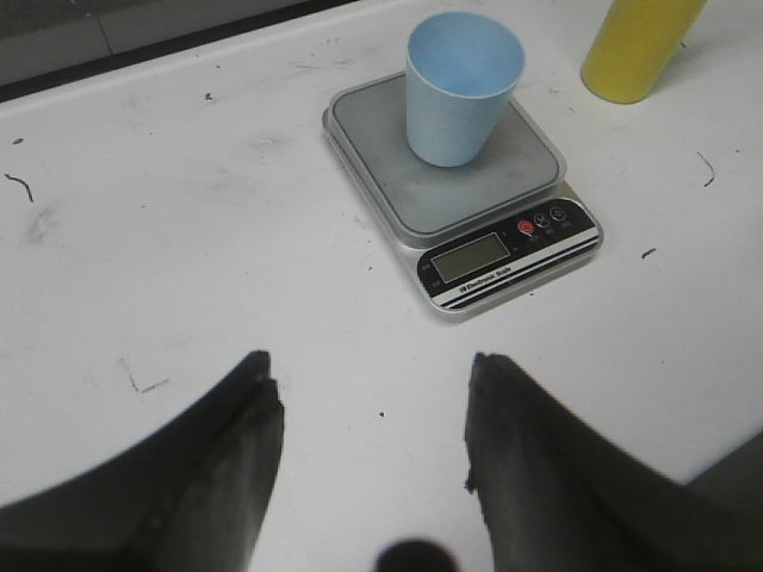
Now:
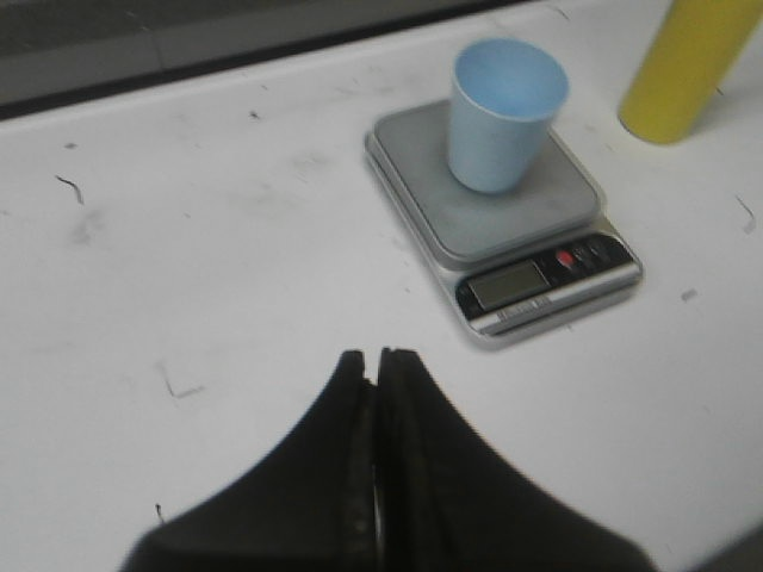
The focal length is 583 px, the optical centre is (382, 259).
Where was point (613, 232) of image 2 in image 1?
[574, 198]
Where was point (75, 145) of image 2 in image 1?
[23, 140]
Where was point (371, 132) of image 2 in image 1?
[328, 110]
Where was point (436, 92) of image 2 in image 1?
[397, 63]
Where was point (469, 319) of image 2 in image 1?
[431, 295]
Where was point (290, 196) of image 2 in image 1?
[249, 179]
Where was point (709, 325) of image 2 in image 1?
[672, 286]
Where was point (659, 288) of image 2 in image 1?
[622, 252]
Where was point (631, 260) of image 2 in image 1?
[591, 223]
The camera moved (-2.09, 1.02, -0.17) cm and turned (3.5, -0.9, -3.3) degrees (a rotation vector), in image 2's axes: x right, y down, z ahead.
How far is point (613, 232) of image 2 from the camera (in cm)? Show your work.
Same point in image 1: (574, 198)
Lens distortion: small
Corrected for the turn = (574, 198) rotated by (-3.5, 0.9, 3.3) degrees = (586, 245)
Parallax in x = 586 − 613 = -27 px
Pixels from centre = 586 − 382 = 204 px
Depth = (focal length × move right − pixels from centre × move ahead) / parallax = (583 × (-2.09) − 204 × (-0.17)) / (-27) = (-1218.47 − (-34.68)) / (-27) = -1183.79 / (-27) = 43.8 cm
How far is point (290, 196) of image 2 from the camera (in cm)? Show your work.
Same point in image 1: (249, 179)
Lens distortion: small
Corrected for the turn = (249, 179) rotated by (-3.5, 0.9, 3.3) degrees = (263, 208)
Parallax in x = 263 − 290 = -27 px
Pixels from centre = 263 − 382 = -119 px
Depth = (focal length × move right − pixels from centre × move ahead) / parallax = (583 × (-2.09) − (-119) × (-0.17)) / (-27) = (-1218.47 − 20.23) / (-27) = -1238.7 / (-27) = 45.9 cm
